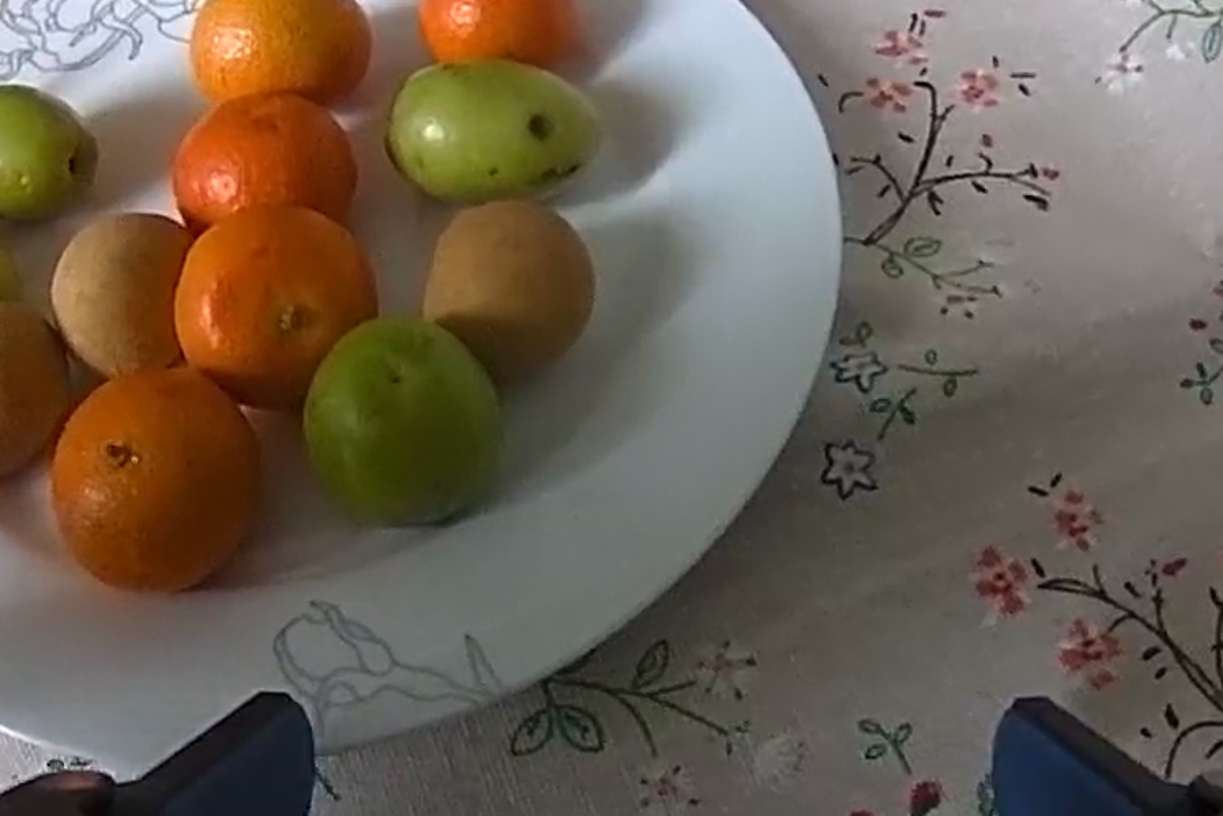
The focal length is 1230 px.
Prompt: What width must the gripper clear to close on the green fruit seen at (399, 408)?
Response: 2.9 cm.

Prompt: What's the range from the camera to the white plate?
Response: 21.6 cm.

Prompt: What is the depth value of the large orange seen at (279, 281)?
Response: 18.2 cm.

